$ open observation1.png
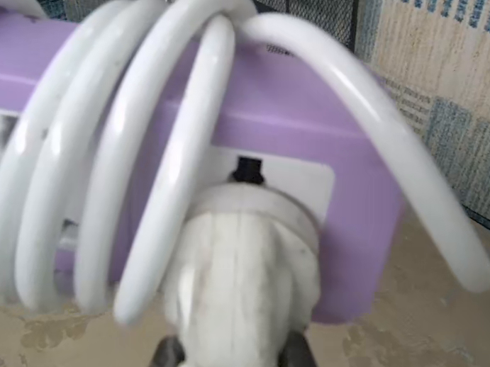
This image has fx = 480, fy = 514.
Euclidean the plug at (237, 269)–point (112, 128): 3.4 cm.
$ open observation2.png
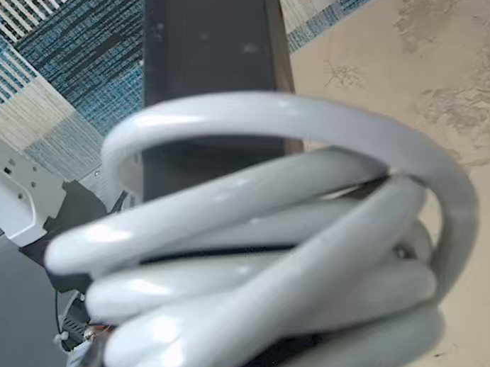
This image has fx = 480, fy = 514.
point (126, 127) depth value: 8.7 cm.
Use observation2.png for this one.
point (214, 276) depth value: 7.4 cm.
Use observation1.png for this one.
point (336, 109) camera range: 10.5 cm.
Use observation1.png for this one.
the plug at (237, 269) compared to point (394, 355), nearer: The plug at (237, 269).
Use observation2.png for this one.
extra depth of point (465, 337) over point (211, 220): 29.4 cm.
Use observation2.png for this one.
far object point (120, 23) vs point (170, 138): Point (120, 23).
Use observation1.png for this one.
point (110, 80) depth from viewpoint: 9.0 cm.
